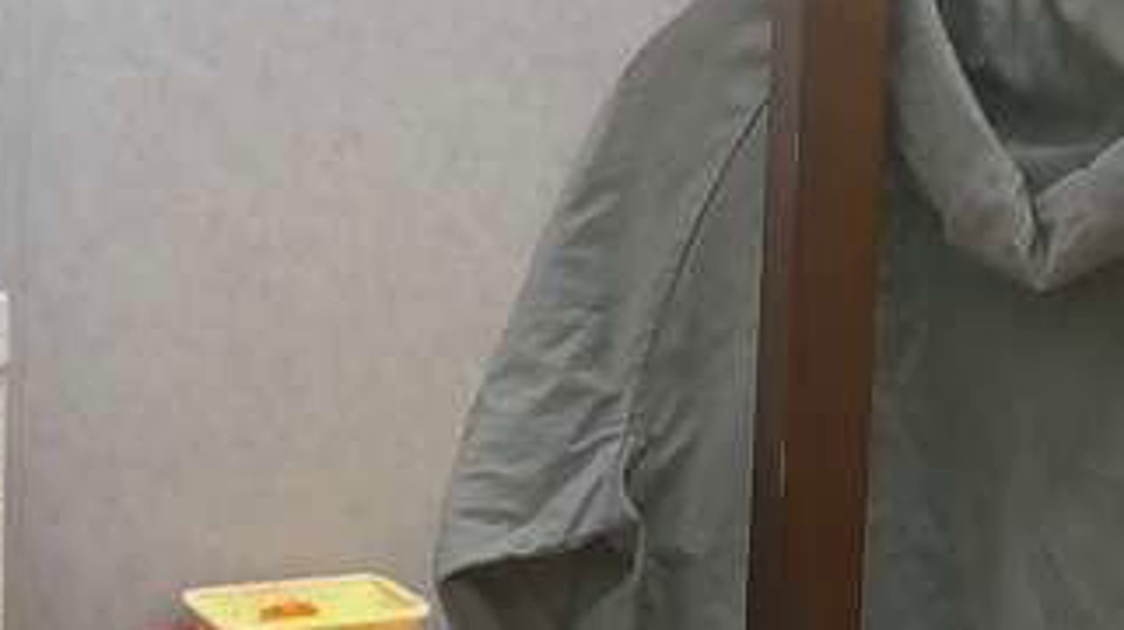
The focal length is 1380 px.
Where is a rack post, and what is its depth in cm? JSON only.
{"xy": [814, 327], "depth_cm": 53.3}
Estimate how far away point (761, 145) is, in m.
0.61
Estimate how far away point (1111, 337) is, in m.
0.50
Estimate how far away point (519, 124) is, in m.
2.10
